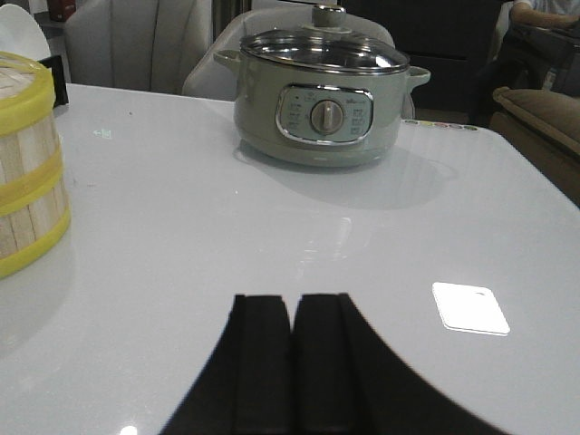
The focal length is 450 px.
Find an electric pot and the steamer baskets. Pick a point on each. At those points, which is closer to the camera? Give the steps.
Electric pot: pixel (317, 103), depth: about 54.4 cm
Steamer baskets: pixel (27, 172), depth: about 36.6 cm
Comparison: 36.6 < 54.4
Closer to the camera: steamer baskets
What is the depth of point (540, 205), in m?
0.593
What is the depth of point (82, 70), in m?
1.436
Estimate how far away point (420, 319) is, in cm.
37.2
